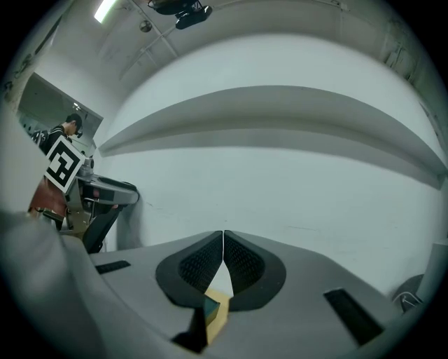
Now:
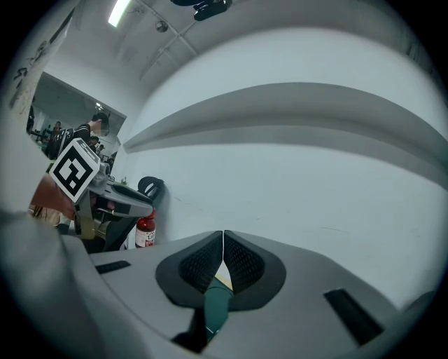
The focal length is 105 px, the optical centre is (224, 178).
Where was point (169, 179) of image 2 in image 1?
[142, 184]
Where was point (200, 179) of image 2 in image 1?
[171, 183]
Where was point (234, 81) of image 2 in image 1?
[205, 86]
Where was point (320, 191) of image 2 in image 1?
[286, 192]
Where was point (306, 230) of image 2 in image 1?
[274, 231]
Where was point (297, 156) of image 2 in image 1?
[264, 158]
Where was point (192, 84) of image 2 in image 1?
[168, 87]
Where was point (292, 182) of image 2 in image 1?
[258, 184]
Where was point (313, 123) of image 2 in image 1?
[281, 126]
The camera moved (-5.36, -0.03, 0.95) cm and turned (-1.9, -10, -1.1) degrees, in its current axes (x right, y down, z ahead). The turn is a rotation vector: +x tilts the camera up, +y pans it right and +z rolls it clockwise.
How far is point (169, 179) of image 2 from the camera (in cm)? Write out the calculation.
In image 1: (142, 184)
Lens distortion: too large to triangulate
Depth by eye: about 67.0 cm
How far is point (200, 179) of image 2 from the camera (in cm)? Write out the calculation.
In image 1: (171, 183)
Lens distortion: small
Corrected for the turn = (171, 183) rotated by (1.9, 10, 1.1) degrees = (192, 179)
Shift in x = 192 - 200 = -8 px, too small to triangulate
Depth by eye: about 53.4 cm
